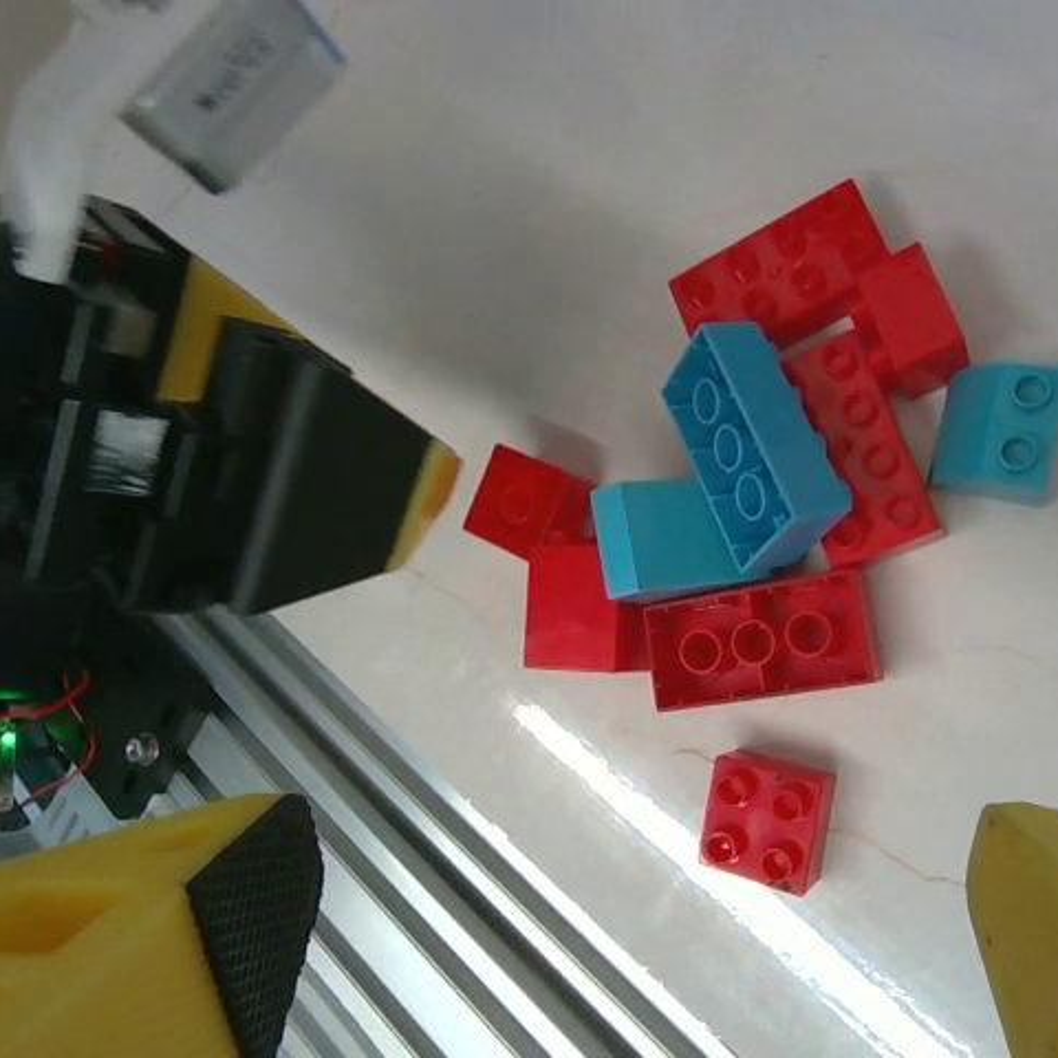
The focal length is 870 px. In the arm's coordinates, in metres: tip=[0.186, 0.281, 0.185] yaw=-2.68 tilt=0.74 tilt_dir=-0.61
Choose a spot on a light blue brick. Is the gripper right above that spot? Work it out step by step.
Light blue brick: pixel (776, 494)
Spot straight below the gripper: (879, 738)
Offset right in the picture: about -0.019 m
Offset up in the picture: about 0.065 m
Picture right, in the arm's axes = (cos(yaw), sin(yaw)) = (cos(-2.68), sin(-2.68)) = (-0.895, -0.445)
Picture up, in the arm's axes = (-sin(yaw), cos(yaw)) = (0.445, -0.895)
Move = offset right * picture right + offset up * picture up = -0.019 * (-0.895, -0.445) + 0.065 * (0.445, -0.895) = (0.046, -0.050) m
Goal = tip + move = (0.186, 0.281) + (0.046, -0.050) = (0.232, 0.231) m
Distance to move = sqrt(0.046^2 + (-0.050)^2) = 0.068 m
Lined up (within 0.02 m)? 0.068 >= 0.02, so no
